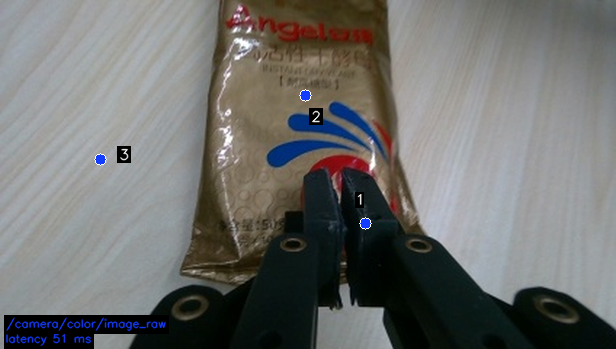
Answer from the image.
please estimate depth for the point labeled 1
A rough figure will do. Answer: roughly 74mm
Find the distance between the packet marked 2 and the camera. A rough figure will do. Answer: roughly 129mm
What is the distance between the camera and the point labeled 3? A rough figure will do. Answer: roughly 139mm
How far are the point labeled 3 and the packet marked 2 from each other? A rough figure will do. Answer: roughly 95mm
